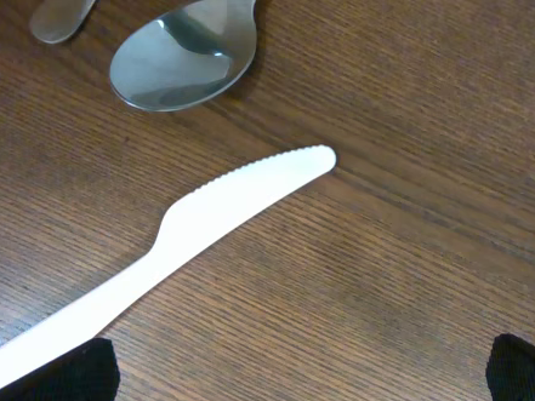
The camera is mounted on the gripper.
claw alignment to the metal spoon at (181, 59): 0.047 metres left, 0.061 metres up
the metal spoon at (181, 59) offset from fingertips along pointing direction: 0.090 metres
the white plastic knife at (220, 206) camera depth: 0.160 metres
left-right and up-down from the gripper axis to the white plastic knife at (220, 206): 0.034 metres left, 0.006 metres up
